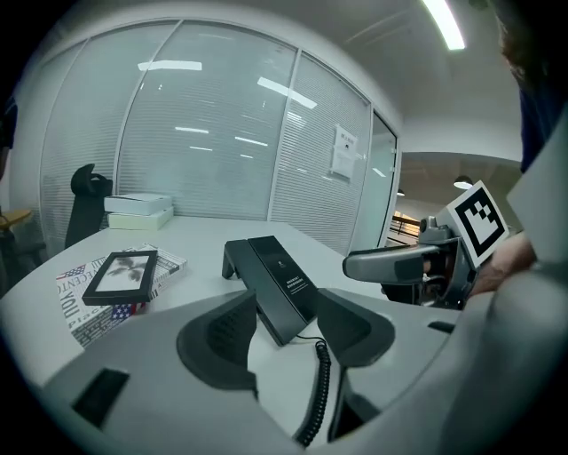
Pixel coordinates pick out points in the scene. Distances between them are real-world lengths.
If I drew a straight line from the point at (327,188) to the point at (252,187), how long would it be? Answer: 27 inches
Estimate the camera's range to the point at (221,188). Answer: 31 inches
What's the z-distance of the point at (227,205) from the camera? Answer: 33 inches
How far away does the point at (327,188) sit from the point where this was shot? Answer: 46 inches
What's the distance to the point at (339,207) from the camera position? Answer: 51 inches
